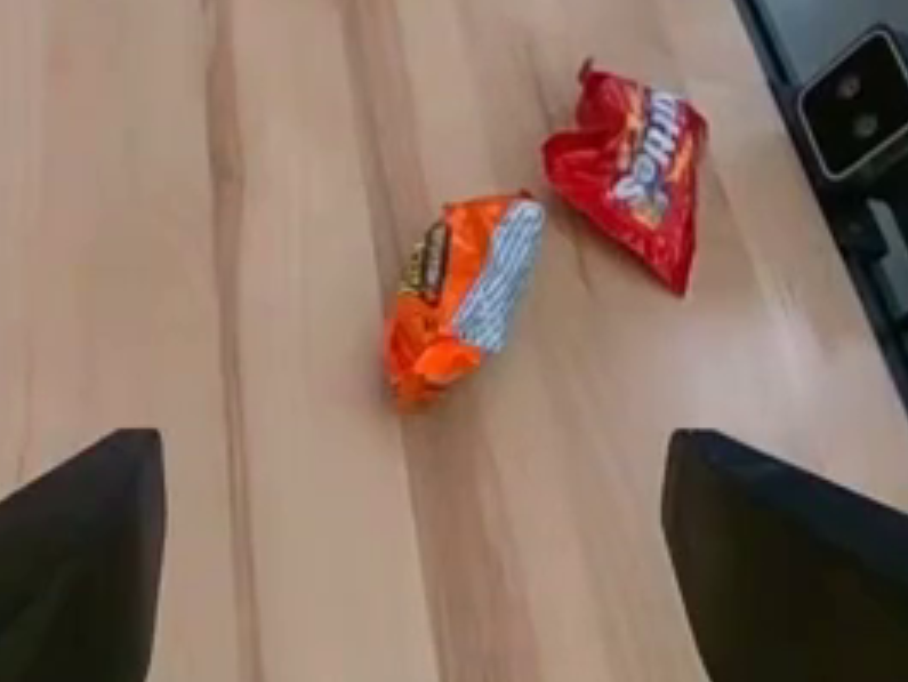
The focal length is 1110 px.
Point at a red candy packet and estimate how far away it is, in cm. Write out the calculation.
Position in the image: (625, 155)
Edges: (553, 134), (692, 201)
Size in pixels = √((692 − 553)² + (201 − 134)²) = 154 px
Physical size ≈ 5.3 cm
Distance = focal length × physical size / size in pixels = 1110 × 5.3 / 154 = 38.2 cm
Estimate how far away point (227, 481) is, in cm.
26.2
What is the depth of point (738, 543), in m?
0.091
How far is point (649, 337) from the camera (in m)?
0.339
